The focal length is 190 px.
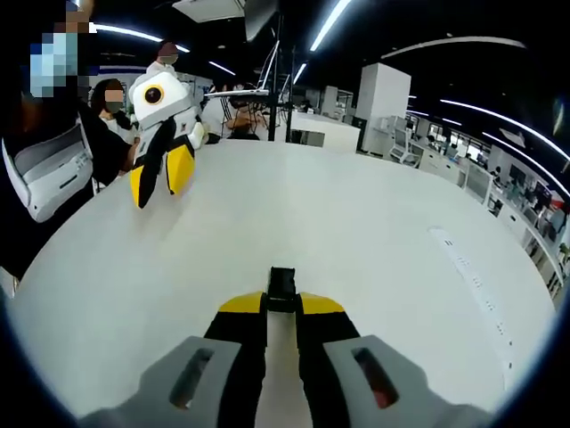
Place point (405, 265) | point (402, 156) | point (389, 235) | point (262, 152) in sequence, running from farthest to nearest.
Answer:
point (402, 156)
point (262, 152)
point (389, 235)
point (405, 265)

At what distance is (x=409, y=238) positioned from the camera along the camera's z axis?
0.703 ft

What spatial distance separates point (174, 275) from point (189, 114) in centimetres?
19.1

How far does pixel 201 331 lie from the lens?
99 millimetres

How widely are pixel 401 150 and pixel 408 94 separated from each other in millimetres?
2206

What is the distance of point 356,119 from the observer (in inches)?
163.42

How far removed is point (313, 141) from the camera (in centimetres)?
194.8

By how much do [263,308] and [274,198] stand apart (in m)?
0.19

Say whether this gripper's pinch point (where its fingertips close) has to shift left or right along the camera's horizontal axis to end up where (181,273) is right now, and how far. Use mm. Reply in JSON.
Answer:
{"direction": "left", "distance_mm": 98}

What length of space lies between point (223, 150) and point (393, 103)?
4747 mm

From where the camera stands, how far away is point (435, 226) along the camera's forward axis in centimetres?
25.2

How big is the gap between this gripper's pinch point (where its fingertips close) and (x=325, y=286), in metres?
0.03

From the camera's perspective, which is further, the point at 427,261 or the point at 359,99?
the point at 359,99

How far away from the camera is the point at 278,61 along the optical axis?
61.1 centimetres

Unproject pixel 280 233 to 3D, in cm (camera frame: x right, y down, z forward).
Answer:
(-0.3, 2.2, 20.0)

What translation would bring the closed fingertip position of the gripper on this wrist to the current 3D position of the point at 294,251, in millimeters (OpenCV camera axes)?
(-1, -17, 50)

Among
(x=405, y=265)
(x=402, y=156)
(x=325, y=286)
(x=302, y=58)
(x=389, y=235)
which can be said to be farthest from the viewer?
(x=302, y=58)

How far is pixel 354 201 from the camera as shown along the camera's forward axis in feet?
0.94

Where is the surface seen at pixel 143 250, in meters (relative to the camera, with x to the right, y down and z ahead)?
(-0.139, 0.038, 0.148)

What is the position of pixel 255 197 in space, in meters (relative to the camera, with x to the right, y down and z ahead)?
(-0.040, -0.020, 0.261)

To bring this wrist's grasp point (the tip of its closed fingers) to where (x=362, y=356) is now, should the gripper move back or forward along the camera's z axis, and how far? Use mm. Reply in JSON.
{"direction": "back", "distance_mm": 79}

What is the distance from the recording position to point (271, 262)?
0.536 ft

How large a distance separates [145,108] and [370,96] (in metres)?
4.90

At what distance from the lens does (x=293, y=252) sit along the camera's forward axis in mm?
177

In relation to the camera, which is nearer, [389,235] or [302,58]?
[389,235]

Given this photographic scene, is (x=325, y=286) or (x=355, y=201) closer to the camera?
(x=325, y=286)

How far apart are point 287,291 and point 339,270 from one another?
0.06 meters
